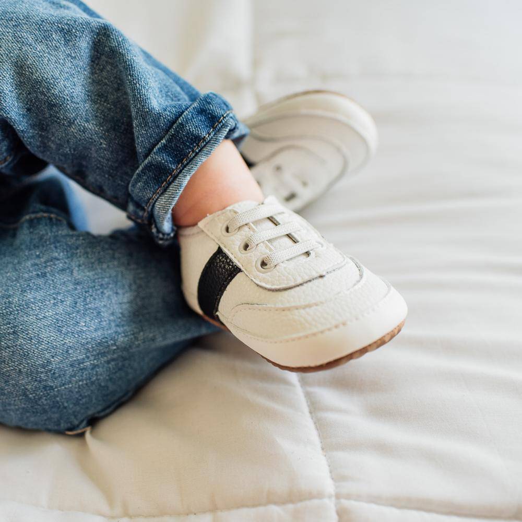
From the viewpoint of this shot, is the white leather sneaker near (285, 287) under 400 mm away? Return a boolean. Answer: True
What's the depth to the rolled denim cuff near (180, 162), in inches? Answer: 13.2 in
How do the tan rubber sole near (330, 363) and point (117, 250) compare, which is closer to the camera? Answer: The tan rubber sole near (330, 363)
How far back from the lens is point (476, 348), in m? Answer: 0.334 m
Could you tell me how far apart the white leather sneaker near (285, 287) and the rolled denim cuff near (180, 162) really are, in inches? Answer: 3.1 in
